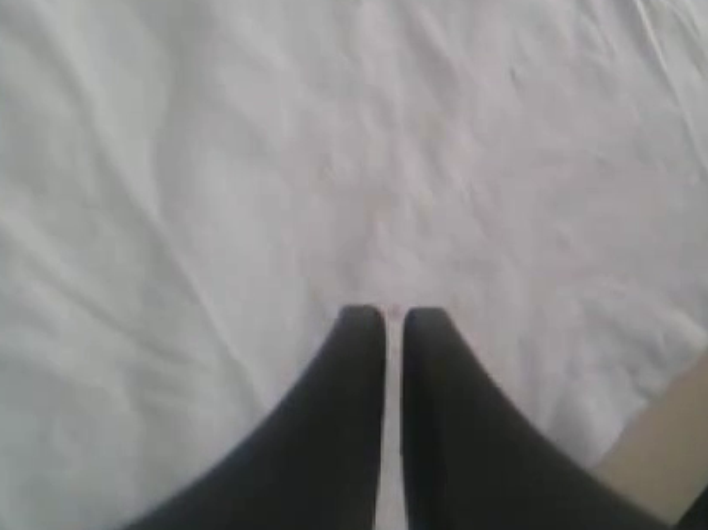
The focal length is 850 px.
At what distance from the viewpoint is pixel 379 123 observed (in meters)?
0.30

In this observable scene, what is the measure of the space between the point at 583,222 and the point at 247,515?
11.24 inches

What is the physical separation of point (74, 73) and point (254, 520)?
20.6cm

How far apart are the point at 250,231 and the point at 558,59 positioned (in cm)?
15.5

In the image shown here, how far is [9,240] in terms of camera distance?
9.34 inches

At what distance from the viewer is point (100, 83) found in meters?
0.25

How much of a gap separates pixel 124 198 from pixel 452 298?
118 mm

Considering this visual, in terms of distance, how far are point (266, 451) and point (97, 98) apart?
190mm

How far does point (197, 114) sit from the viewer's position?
0.27 meters

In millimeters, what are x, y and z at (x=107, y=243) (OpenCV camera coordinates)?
(-70, -7, 249)

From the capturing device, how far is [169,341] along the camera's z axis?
0.26 metres

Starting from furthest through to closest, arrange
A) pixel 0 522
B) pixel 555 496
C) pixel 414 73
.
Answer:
pixel 414 73, pixel 0 522, pixel 555 496

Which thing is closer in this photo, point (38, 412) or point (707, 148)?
point (38, 412)

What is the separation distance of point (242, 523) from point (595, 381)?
28.2 centimetres

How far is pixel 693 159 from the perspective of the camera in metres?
0.37

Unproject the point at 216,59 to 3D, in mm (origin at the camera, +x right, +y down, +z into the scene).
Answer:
(-44, -66, 270)

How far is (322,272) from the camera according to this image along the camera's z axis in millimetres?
281

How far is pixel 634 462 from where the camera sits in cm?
34.3

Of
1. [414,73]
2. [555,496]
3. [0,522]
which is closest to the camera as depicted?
[555,496]

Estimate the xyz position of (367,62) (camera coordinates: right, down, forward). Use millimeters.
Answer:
(5, -72, 297)

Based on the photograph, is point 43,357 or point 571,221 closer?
point 43,357

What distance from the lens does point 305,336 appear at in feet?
0.91
